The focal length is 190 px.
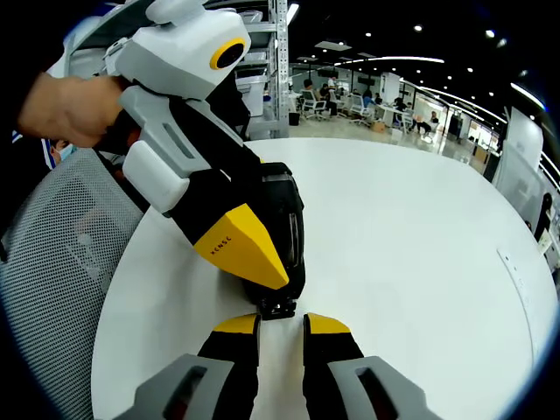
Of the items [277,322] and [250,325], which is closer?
[250,325]

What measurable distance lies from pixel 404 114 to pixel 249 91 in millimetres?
4711

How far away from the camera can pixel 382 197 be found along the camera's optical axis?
0.248 meters

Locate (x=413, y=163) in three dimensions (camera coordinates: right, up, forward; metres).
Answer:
(0.330, 0.151, 0.369)

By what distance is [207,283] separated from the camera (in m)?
0.152

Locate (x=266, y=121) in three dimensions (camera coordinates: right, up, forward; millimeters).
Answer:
(-95, 564, 919)

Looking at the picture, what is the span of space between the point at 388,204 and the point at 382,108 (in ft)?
16.120

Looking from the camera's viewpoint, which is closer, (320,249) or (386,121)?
(320,249)

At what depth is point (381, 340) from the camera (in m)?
0.108

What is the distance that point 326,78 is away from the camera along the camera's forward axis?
406.7cm

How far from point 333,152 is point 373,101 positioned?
515.1 centimetres

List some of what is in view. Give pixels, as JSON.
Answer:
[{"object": "grey mesh chair", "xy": [52, 262]}]

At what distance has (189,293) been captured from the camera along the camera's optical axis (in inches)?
5.62

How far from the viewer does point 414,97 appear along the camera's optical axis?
128.95 inches

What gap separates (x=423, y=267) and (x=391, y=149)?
41.8cm

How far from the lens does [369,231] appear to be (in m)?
0.196

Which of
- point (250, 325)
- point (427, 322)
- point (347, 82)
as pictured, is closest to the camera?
point (250, 325)

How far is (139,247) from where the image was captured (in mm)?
182
